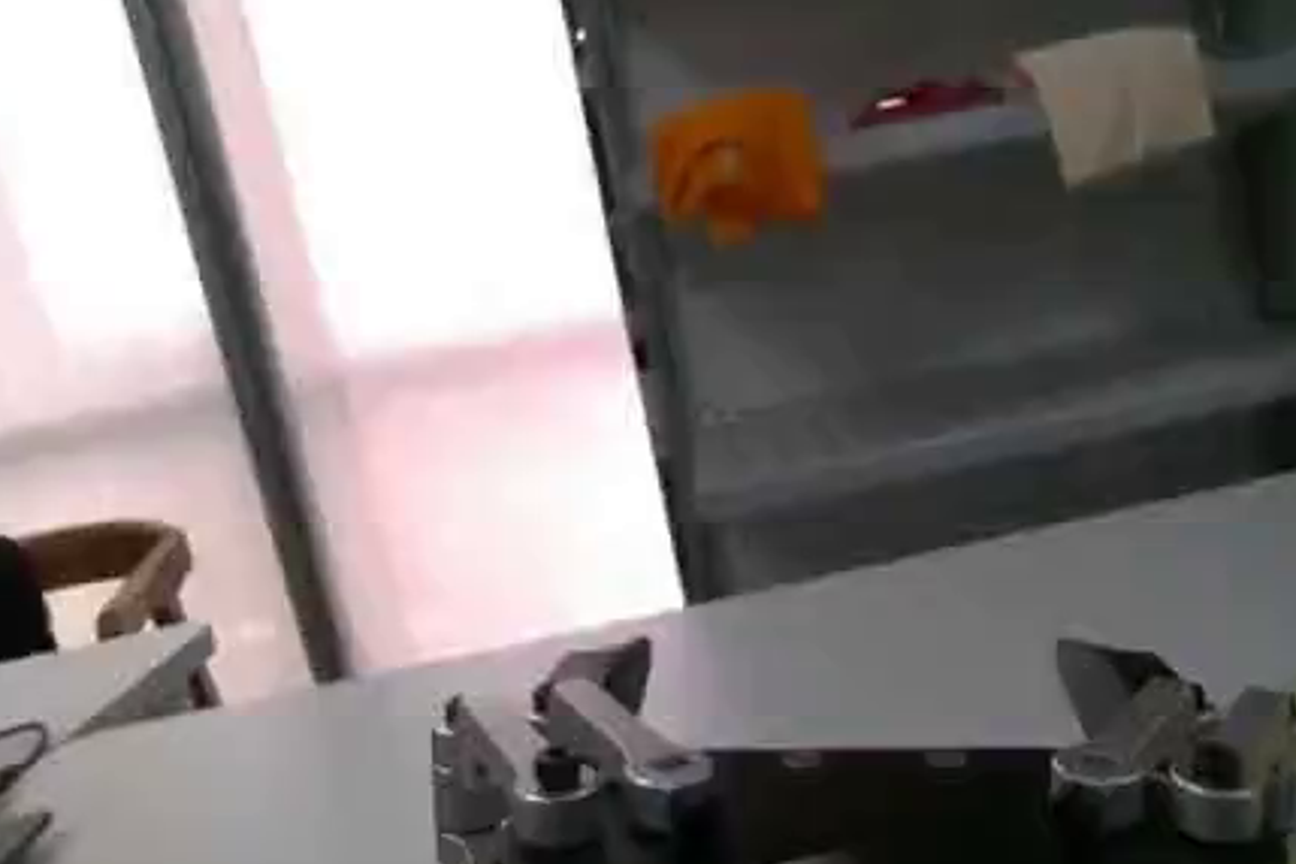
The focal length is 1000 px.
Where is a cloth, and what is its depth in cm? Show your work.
Position in the image: (1116, 80)
Edge pixels: (1048, 120), (1203, 69)
Apparent size = √((1203 − 1048)² + (120 − 69)²) = 163 px
Physical size ≈ 19.6 cm
Distance = focal length × physical size ÷ apparent size = 1000 × 19.6 ÷ 163 = 120.2 cm
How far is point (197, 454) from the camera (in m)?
1.716
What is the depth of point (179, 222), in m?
1.652
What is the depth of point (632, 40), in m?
1.466
